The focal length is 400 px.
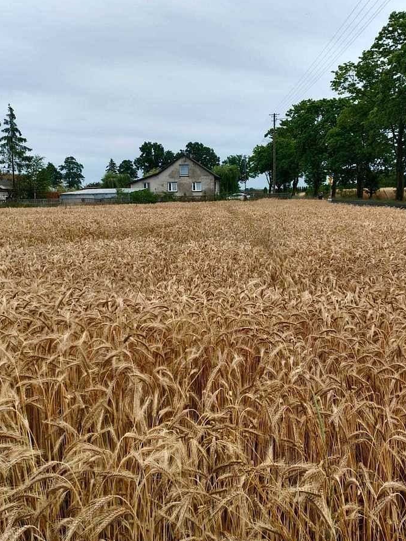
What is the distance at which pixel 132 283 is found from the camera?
5536 millimetres

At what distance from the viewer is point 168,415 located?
256 centimetres

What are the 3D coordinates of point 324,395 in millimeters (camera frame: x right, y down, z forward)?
(767, 788, 2509)

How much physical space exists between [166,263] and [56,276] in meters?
2.04

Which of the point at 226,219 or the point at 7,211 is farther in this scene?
the point at 7,211

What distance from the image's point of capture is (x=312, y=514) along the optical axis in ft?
6.12

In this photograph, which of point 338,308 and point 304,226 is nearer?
point 338,308

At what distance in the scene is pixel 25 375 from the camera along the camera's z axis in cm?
246

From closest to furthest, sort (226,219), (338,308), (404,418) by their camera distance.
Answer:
(404,418) < (338,308) < (226,219)

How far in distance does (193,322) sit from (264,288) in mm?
1747

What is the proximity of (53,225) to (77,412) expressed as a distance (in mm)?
16879

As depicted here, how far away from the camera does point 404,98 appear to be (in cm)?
3727

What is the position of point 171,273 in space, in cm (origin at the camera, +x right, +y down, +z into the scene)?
(-52, 4, 649)

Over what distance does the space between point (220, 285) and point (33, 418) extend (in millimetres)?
3602

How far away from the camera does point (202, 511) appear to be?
1.51 metres

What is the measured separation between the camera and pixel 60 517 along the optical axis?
6.15 feet

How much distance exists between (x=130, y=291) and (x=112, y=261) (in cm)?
243

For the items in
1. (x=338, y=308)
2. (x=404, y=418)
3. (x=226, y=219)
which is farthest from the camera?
(x=226, y=219)

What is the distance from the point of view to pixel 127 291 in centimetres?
499

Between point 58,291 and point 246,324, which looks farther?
point 58,291

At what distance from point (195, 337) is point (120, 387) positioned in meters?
0.80

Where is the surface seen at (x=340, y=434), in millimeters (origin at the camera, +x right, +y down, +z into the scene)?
(755, 900, 2182)

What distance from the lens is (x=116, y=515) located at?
1339 millimetres
